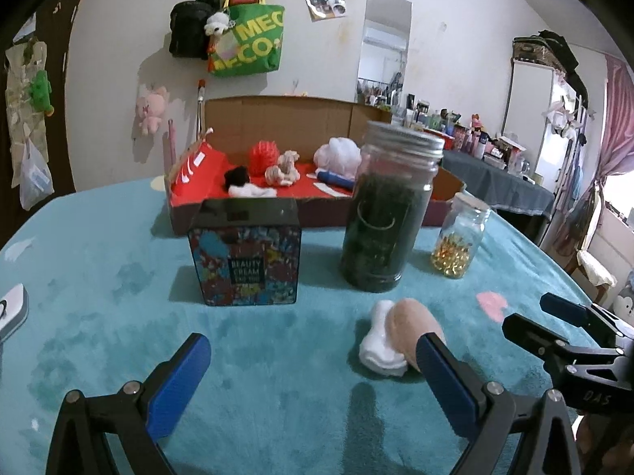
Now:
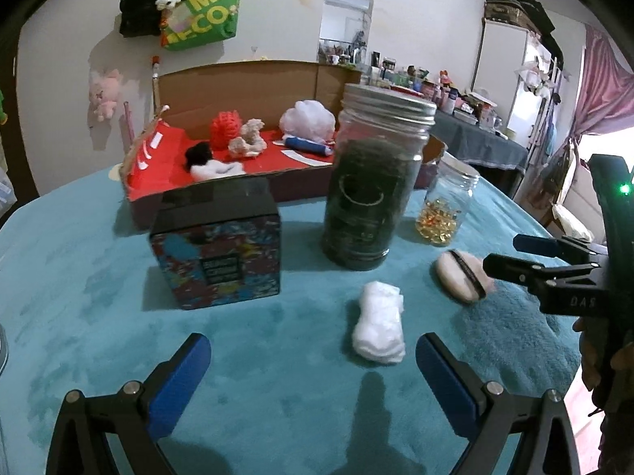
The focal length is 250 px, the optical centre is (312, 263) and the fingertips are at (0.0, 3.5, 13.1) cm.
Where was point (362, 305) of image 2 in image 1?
[372, 319]
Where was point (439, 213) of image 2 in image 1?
[452, 246]
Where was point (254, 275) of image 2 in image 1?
[274, 281]
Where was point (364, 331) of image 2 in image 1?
[371, 342]
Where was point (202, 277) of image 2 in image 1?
[228, 275]
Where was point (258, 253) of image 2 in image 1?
[280, 260]
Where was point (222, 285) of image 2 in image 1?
[245, 286]
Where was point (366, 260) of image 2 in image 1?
[378, 282]
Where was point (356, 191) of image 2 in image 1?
[370, 216]
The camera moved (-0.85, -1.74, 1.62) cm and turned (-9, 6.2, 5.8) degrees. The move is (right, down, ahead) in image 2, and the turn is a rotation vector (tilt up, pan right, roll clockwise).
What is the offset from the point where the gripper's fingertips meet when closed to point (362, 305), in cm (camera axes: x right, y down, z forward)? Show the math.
Same point in image 1: (372, 319)
Lens distortion: small
With the camera's turn undone = (372, 319) rotated by (9, -6.2, -5.8) degrees = (346, 273)
Disparity in y = 273 - 305 = -32 px
Pixels from centre = 273 - 263 = 10 px
Depth = (focal length * move down - pixels from centre * move ahead) / disparity = (250 * (-1.74) - 10 * 1.62) / (-32) = (-435 - 16.2) / (-32) = -451.2 / (-32) = 14.1 cm
Right of the camera = (x - centre x) * depth / focal length = (362 - 312) * 14.1 / 250 = 2.8 cm
Down from the camera = (y - centre y) * depth / focal length = (305 - 263) * 14.1 / 250 = 2.4 cm
From the fingertips = (right, down, depth) - fingertips = (2.8, 2.4, 14.1) - (0.0, 3.5, 13.1) = (2.8, -1.1, 1.0) cm
Between the fingers? maybe
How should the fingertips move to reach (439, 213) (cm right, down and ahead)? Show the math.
Same point in image 1: (452, 246)
Lens distortion: too large to triangulate
Depth by eye ≈ 20.3 cm
Right of the camera ≈ 11.5 cm
Down from the camera ≈ -4.6 cm
From the fingertips = (right, down, depth) - fingertips = (11.5, -4.6, 20.3) - (0.0, 3.5, 13.1) = (11.5, -8.1, 7.2) cm
Between the fingers? no
